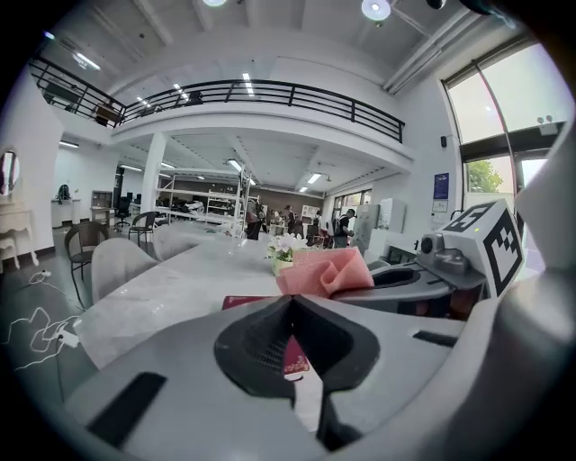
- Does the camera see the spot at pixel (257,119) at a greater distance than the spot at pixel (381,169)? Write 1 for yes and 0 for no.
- 0
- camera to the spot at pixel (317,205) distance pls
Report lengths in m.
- 5.07 meters
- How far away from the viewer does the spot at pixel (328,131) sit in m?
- 2.02 meters
